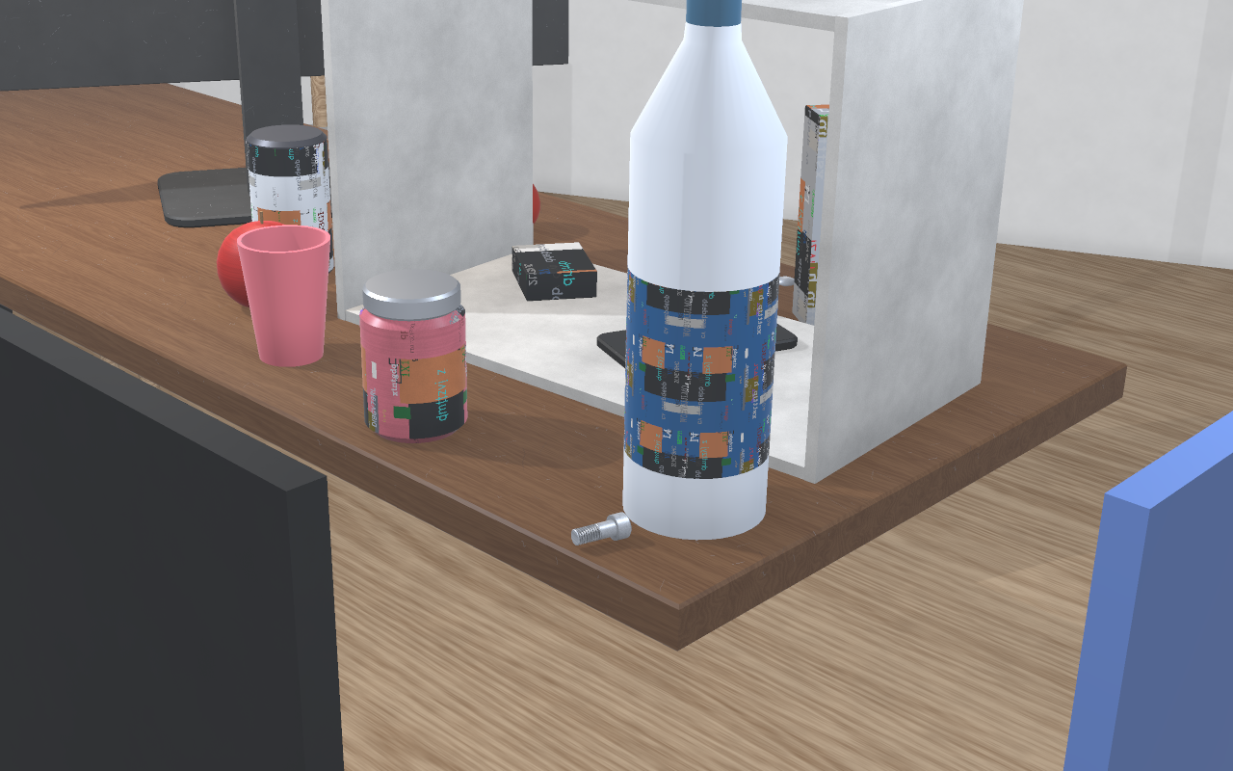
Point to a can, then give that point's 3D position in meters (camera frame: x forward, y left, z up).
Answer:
(290, 177), at (1.321, 0.267, 0.170)

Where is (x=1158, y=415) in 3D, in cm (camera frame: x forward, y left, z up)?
(277.2, -93.3, -5.2)

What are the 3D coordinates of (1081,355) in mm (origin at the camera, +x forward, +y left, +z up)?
(1237, -357, 23)

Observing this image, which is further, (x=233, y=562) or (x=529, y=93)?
(x=529, y=93)

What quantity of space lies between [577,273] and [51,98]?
97.8cm

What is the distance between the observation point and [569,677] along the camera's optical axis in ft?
6.534

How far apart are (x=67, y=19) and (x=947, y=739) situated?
1233mm

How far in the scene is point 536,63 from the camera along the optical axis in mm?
1622

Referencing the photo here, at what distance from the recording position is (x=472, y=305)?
1293 millimetres

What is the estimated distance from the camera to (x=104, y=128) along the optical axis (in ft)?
6.038

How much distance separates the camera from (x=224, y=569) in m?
0.693

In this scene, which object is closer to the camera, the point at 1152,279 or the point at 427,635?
the point at 427,635

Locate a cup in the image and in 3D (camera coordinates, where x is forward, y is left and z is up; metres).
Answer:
(287, 291), at (1.159, 0.237, 0.068)

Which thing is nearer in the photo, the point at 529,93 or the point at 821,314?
the point at 821,314

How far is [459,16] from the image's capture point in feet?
4.236

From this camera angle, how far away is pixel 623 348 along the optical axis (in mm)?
1188

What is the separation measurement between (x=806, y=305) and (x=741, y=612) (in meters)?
0.404

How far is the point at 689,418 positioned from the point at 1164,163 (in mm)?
2853

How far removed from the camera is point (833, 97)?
93.1 centimetres
